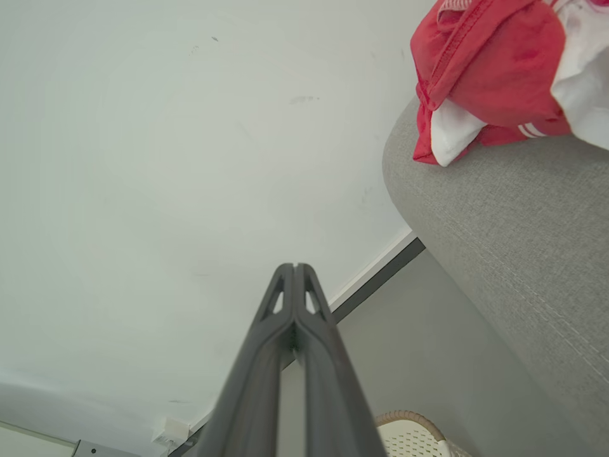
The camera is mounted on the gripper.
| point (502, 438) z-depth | 41.1 cm |
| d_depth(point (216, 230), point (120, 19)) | 18.3 cm |
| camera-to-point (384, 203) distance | 66.5 cm |
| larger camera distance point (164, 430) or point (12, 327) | Point (164, 430) |
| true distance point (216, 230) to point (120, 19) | 37.9 cm |
